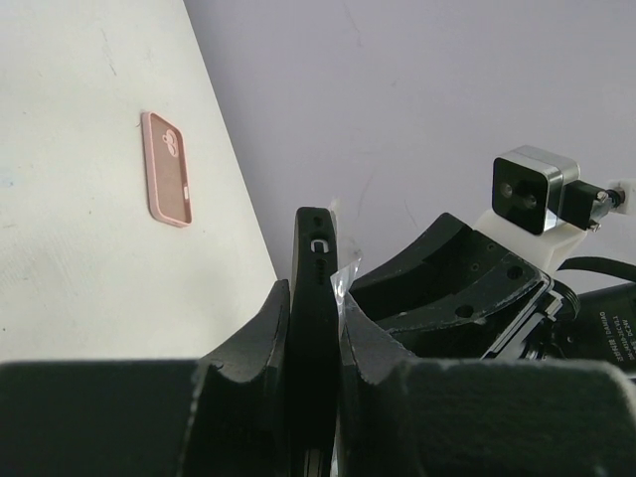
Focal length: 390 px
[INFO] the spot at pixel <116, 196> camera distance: 16.9 in
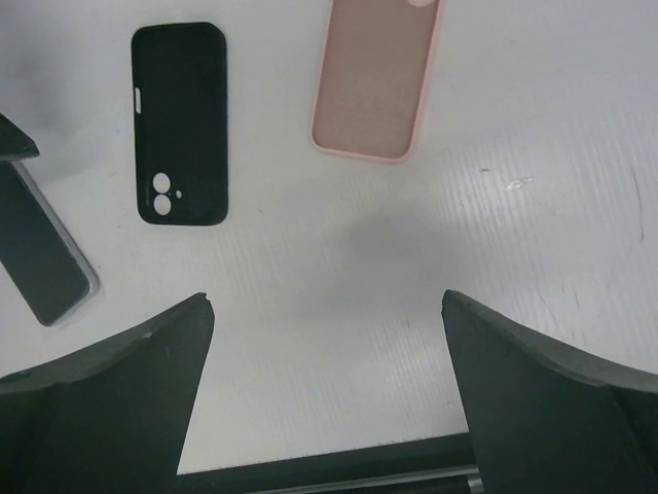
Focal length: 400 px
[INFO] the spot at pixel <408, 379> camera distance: 11.8 in
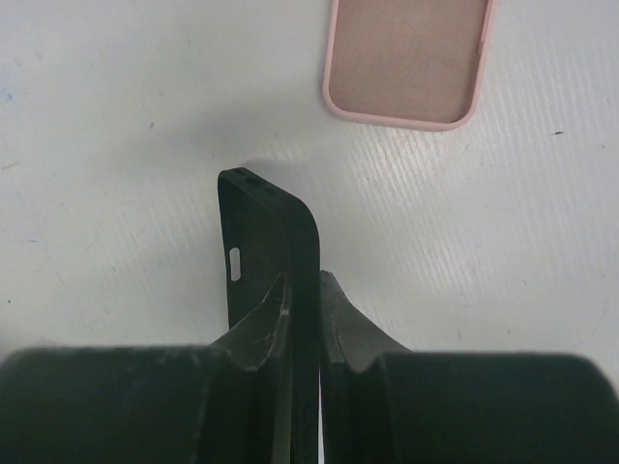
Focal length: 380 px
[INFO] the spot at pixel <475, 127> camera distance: 7.6 in
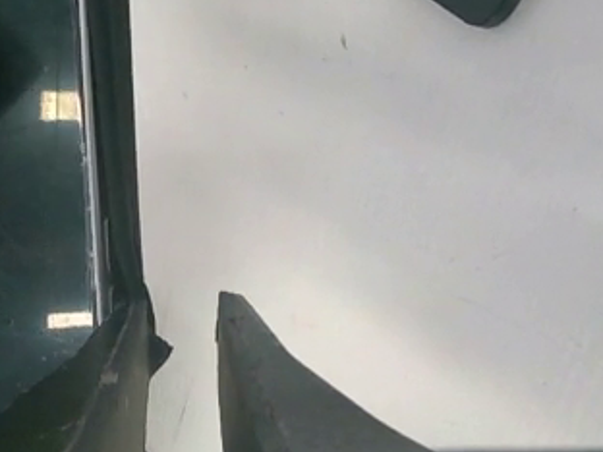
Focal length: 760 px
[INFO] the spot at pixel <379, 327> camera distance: 13.1 in
